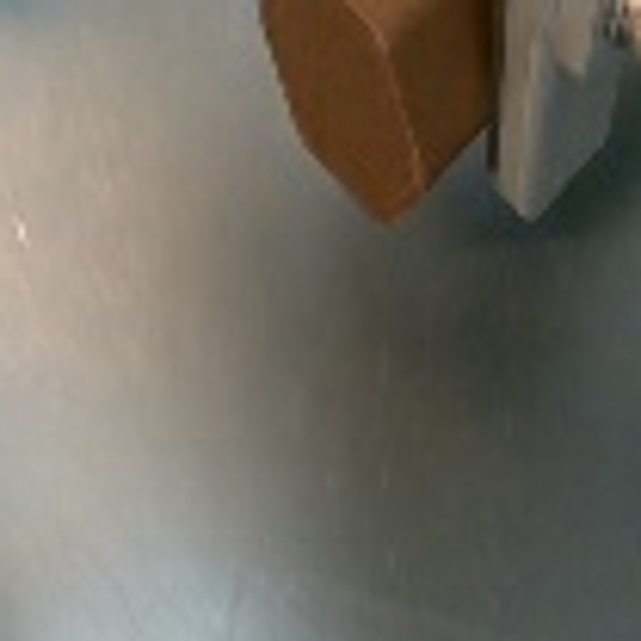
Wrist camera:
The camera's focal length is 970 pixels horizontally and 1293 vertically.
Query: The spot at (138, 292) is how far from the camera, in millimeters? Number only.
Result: 162
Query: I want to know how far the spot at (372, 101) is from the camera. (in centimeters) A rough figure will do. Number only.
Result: 13
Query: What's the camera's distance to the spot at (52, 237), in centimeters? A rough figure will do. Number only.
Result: 17
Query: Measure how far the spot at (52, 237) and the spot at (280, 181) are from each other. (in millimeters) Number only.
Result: 39
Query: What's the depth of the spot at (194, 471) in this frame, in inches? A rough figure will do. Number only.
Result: 6
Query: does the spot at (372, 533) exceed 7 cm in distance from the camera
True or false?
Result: true
